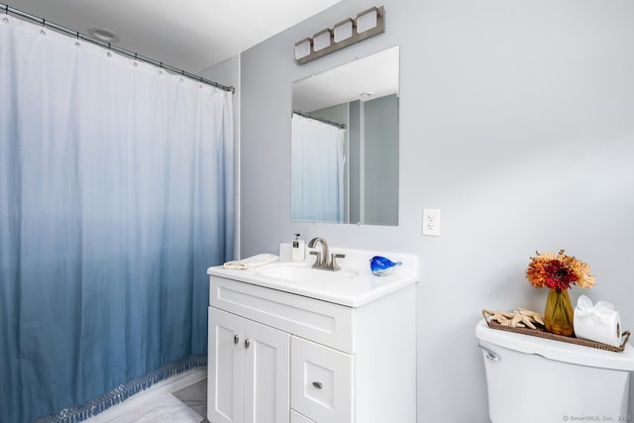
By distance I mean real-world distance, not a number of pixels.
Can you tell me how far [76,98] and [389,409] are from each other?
1953mm

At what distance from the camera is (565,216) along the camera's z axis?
1085mm

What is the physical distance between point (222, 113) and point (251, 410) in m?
1.78

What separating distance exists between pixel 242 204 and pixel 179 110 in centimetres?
72

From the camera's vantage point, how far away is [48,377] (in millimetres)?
1400

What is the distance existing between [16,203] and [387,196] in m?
1.63

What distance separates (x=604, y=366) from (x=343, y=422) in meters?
0.78

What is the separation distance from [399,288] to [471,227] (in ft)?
1.25

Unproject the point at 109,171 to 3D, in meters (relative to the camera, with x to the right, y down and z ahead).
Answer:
(-1.06, -0.20, 1.59)

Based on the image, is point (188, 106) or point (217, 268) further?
point (188, 106)

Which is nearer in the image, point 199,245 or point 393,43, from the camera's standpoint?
point 393,43

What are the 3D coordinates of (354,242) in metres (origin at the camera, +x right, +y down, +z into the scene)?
(0.19, 0.16, 1.62)

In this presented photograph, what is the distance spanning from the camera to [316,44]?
5.59ft

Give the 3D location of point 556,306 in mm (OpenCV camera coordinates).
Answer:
(777, 309, 1014)

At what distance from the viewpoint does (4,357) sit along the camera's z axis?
1302 millimetres

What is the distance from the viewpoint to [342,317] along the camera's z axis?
1.05 metres

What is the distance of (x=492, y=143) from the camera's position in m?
1.21

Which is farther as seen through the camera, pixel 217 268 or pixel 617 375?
pixel 217 268

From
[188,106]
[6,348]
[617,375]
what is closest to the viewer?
[617,375]

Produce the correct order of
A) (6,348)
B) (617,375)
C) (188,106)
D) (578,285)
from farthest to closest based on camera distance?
(188,106), (6,348), (578,285), (617,375)

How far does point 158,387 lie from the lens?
188 centimetres

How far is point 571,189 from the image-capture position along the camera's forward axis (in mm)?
1073

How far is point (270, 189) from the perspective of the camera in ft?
6.63
